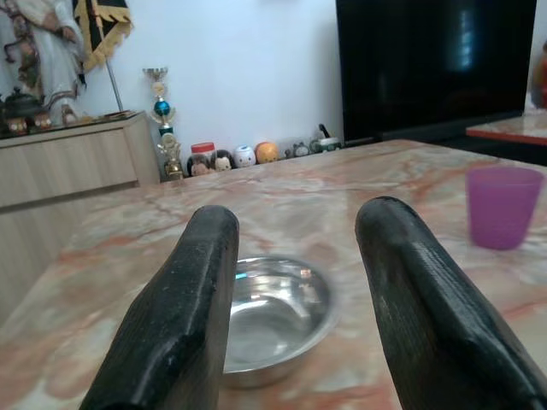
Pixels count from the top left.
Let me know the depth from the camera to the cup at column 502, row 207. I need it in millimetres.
The camera sees the cup at column 502, row 207 at a depth of 362 mm.
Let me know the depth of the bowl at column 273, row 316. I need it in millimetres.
The camera sees the bowl at column 273, row 316 at a depth of 310 mm.
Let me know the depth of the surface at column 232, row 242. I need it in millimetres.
The camera sees the surface at column 232, row 242 at a depth of 93 mm.
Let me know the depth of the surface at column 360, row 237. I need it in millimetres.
The camera sees the surface at column 360, row 237 at a depth of 108 mm.
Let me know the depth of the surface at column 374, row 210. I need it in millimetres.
The camera sees the surface at column 374, row 210 at a depth of 100 mm.
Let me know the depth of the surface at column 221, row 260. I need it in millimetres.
The camera sees the surface at column 221, row 260 at a depth of 74 mm.
